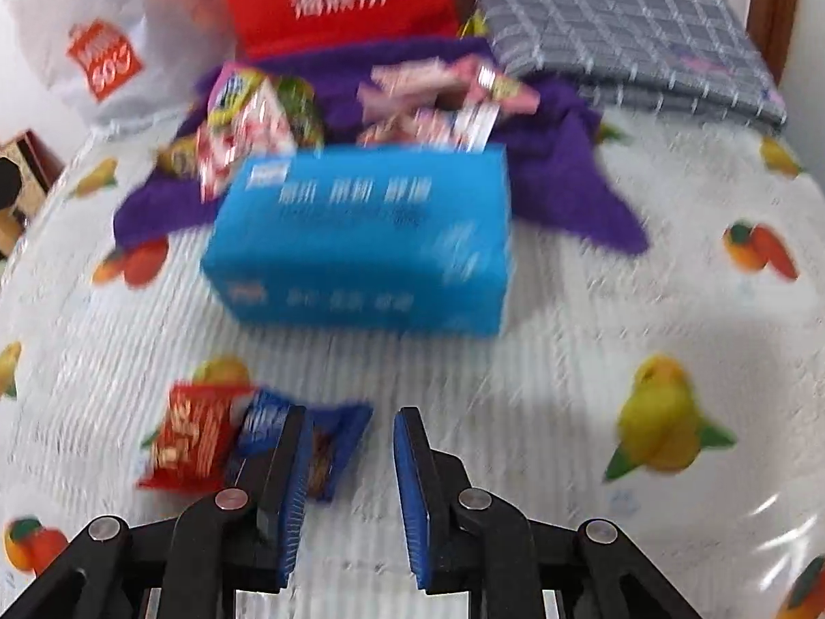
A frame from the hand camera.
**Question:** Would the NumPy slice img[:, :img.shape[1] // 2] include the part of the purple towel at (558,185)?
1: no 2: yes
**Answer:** 1

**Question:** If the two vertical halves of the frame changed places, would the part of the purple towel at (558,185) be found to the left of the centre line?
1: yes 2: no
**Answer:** 1

